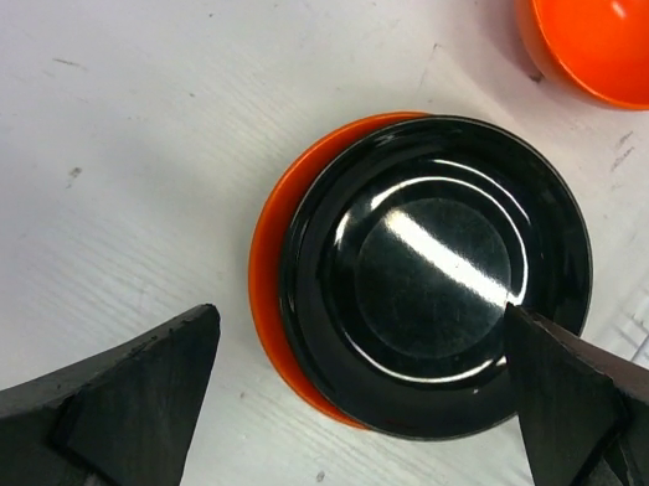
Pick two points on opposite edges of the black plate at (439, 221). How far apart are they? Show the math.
True size ≈ 14.8 cm
Edges: (330, 399), (534, 150)
Size in the image = √((534 − 330)² + (399 − 150)²) = 322 px
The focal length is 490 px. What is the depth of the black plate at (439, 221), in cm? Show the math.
Depth = focal length × true size ÷ size in the image = 490 × 14.8 ÷ 322 = 22.5 cm
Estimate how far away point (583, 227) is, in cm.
22.8
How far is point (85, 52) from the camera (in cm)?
21.4
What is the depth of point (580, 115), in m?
0.270
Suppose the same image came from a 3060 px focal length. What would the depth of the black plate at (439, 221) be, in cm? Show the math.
Depth = focal length × true size ÷ size in the image = 3060 × 14.8 ÷ 322 = 140.6 cm
